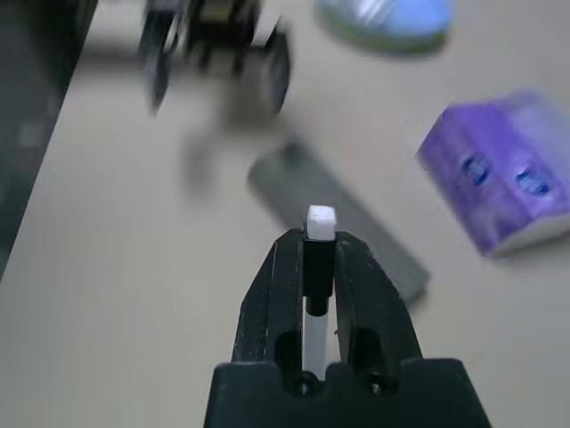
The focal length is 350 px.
Q: How much more distant from the viewpoint is the spot at pixel <317, 123> than the white-blue pen at <321, 222> in metres?
A: 0.213 metres
Q: Camera distance of the spot at pixel <68, 283> in metres?
A: 0.222 metres
Q: Estimate the camera's range to the spot at pixel <404, 27>. Answer in metres.
A: 0.429 metres
Q: Which is nearer in depth, the spot at pixel <325, 37> or the spot at pixel <344, 189>?
A: the spot at pixel <344, 189>
Q: Between the spot at pixel <138, 35> and the spot at pixel <223, 369>, which is at greater depth?
A: the spot at pixel <138, 35>
Q: Estimate the true distance between the spot at pixel <68, 283> and the white-blue pen at <321, 222>. Answer in metres.
A: 0.186 metres
